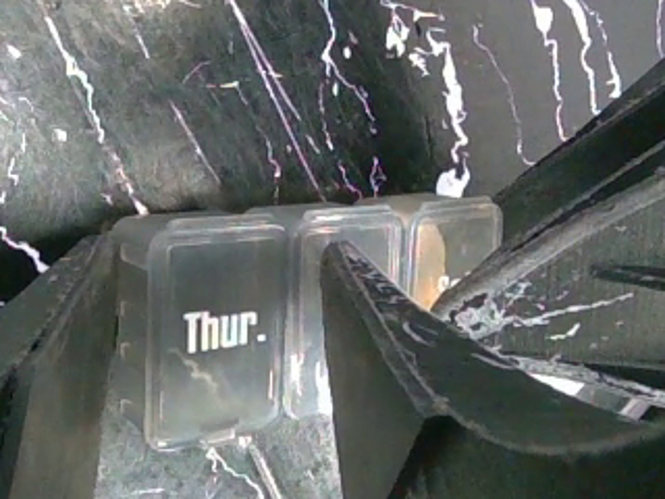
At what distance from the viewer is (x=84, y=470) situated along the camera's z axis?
12.0cm

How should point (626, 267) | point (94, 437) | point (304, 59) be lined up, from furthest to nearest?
1. point (304, 59)
2. point (626, 267)
3. point (94, 437)

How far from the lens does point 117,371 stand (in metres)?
0.143

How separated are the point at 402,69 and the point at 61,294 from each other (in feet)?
0.351

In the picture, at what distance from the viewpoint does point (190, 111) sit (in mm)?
157

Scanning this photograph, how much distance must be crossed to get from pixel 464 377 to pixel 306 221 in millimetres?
65

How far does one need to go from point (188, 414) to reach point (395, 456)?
0.059m

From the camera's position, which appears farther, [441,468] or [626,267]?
[626,267]

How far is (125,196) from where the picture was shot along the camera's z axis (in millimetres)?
151

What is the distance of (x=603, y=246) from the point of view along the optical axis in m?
0.151

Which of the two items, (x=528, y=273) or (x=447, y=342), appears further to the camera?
(x=528, y=273)

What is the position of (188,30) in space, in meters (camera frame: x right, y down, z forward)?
(-0.028, -0.043, 0.154)

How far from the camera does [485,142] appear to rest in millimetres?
212

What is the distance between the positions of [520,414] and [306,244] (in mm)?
75

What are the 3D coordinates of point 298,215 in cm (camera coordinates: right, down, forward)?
(-0.7, -0.6, 15.1)

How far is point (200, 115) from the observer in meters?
0.159

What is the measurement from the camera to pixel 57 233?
0.143 metres

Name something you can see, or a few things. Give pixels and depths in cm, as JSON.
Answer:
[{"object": "box", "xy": [215, 325], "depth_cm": 14.0}]
